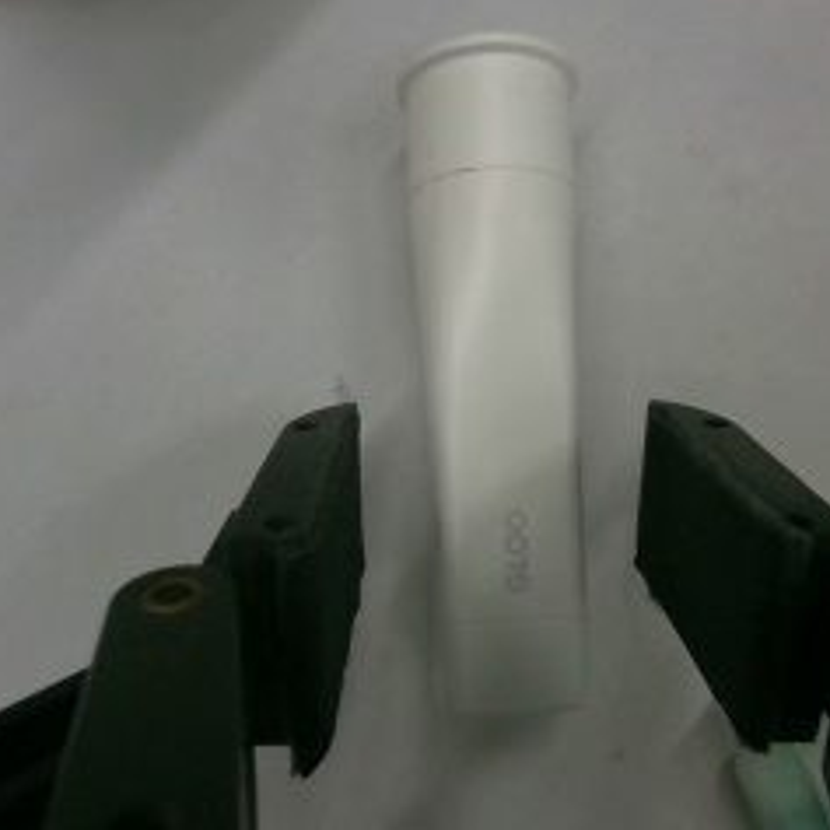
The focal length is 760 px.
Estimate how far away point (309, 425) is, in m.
0.092
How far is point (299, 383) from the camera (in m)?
0.120
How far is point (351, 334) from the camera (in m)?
0.121
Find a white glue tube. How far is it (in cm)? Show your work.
Position in the image: (488, 85)
Endpoints: (428, 376), (572, 373)
Size in pixels = √((572 - 428)² + (376 - 373)²) = 144 px
True size ≈ 1.9 cm
Depth = focal length × true size / size in pixels = 760 × 1.9 / 144 = 10.0 cm
